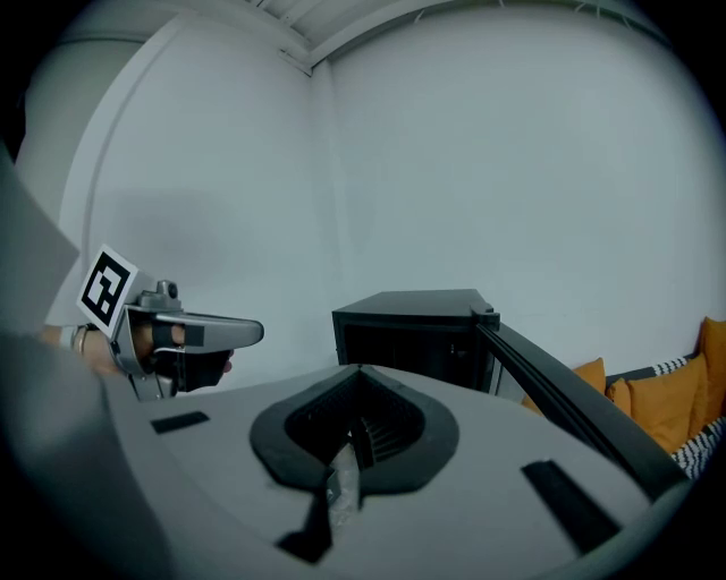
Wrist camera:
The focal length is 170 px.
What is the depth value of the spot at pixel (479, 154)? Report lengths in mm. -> It's roughly 480 millimeters from the lens.
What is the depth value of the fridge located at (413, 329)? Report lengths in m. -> The depth is 0.357 meters.
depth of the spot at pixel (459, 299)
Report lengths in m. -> About 0.444 meters from the camera.
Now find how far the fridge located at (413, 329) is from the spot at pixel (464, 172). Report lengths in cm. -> About 61.8 centimeters apart.
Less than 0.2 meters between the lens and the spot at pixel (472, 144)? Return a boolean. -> false
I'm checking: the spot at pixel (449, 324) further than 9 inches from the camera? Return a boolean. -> true
